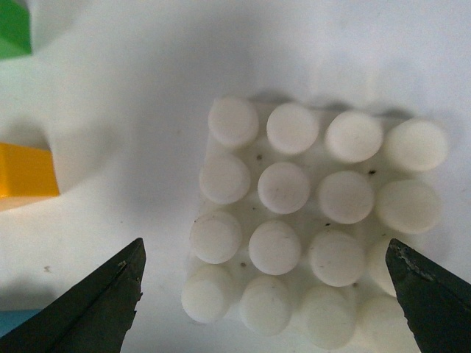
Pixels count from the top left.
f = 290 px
Would a straight-line move of 10 inches from the gripper's fingertips be too short to reach the yellow block at <28, 182>? Write 1 for yes and 0 for no.

0

Holding the gripper in place, does the green brick at <15, 42> have to shift left to align with it horizontally? Write 1 for yes and 0 for no.

0

i'm wondering: would 8 inches forward take the fingertips past the green brick at <15, 42>? Write 1 for yes and 0 for no.

1

Hey, if I want the gripper to keep clear of the green brick at <15, 42>, should it head down or up in the picture?

down

